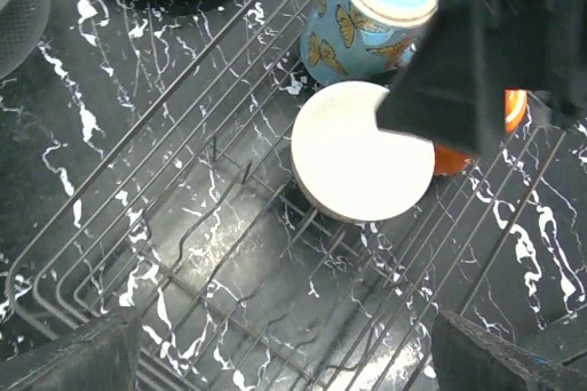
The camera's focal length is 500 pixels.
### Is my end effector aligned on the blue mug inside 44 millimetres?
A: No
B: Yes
A

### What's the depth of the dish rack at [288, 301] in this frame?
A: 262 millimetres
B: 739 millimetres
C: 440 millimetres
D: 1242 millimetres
C

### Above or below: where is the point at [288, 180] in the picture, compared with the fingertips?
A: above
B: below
A

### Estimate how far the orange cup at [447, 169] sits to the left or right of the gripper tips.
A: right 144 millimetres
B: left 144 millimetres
A

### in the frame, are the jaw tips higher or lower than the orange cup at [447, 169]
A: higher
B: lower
B

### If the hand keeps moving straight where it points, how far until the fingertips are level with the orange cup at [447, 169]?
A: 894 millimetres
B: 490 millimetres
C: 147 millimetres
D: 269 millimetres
D

